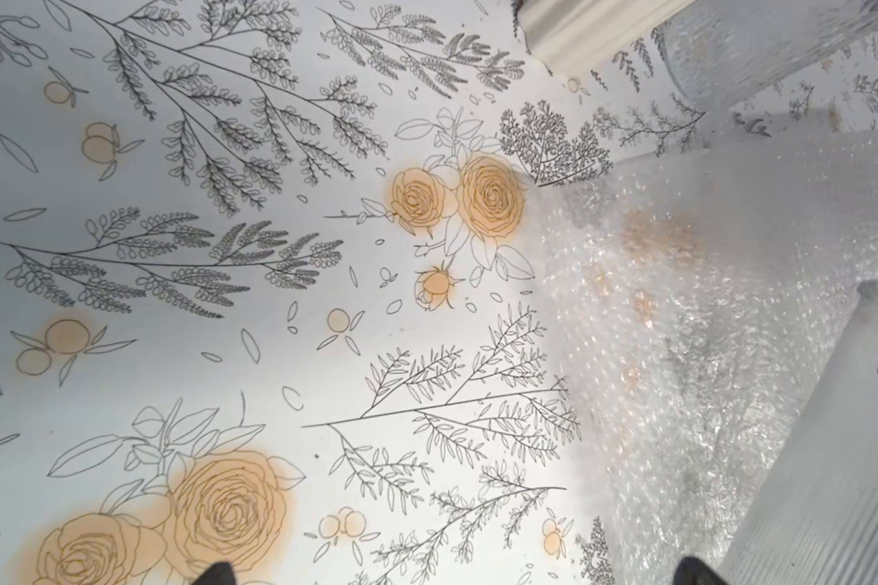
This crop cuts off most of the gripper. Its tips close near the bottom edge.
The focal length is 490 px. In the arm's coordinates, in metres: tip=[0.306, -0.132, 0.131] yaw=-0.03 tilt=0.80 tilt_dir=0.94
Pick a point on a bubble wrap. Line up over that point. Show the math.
Bubble wrap: pixel (712, 254)
Going straight down, the gripper lands at: (302, 486)
Error right in the picture: about 0.262 m
Error up in the picture: about 0.118 m
Picture right, in the arm's axes = (cos(yaw), sin(yaw)) = (cos(-0.03), sin(-0.03)) = (1.000, -0.030)
Picture up, in the arm's axes = (-sin(yaw), cos(yaw)) = (0.030, 1.000)
Move = error right * picture right + error up * picture up = 0.262 * (1.000, -0.030) + 0.118 * (0.030, 1.000) = (0.266, 0.110) m
Goal = tip + move = (0.306, -0.132) + (0.266, 0.110) = (0.572, -0.022) m
Distance to move = sqrt(0.266^2 + 0.110^2) = 0.288 m
Lined up to begin with (within 0.02 m)? 0.288 >= 0.02, so no
